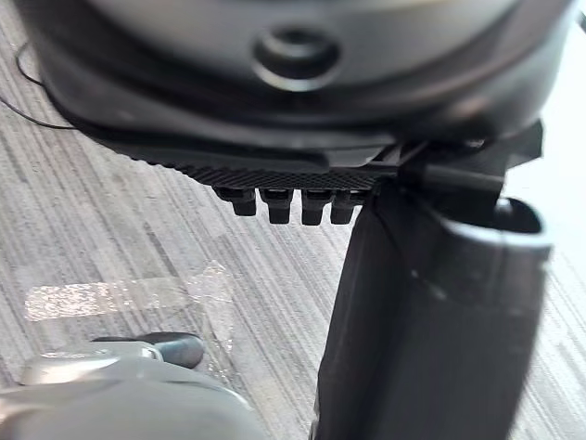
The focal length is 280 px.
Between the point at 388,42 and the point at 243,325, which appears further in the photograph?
the point at 243,325

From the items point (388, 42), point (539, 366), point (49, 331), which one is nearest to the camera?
point (388, 42)

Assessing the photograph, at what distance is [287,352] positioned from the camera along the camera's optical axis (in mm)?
591

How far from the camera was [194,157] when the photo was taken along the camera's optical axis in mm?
62

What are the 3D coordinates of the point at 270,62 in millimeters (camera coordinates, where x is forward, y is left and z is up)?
(45, 3, 24)

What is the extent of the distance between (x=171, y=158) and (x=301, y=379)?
636 mm

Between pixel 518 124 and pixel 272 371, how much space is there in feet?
2.08

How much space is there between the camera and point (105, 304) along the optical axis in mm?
558

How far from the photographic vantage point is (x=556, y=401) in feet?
2.35

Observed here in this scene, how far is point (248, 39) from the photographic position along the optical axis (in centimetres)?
4.2

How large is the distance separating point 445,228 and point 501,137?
22mm

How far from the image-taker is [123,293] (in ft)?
1.86

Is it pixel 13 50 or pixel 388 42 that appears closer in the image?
pixel 388 42

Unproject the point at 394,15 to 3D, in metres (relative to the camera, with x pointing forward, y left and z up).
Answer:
(0.040, -0.014, 0.029)

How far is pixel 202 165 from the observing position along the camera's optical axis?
0.217 ft

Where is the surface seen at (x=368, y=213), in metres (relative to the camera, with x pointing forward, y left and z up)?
(0.066, -0.018, 0.002)

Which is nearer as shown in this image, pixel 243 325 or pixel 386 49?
pixel 386 49

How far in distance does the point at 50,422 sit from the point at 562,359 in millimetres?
1177

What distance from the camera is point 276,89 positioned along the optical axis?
47mm

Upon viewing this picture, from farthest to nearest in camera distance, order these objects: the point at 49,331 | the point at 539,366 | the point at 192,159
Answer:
the point at 539,366 > the point at 49,331 > the point at 192,159

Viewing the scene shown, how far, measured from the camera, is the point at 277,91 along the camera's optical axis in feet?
0.16

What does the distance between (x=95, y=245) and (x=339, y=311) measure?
2.154 ft

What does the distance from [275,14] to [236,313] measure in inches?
23.70
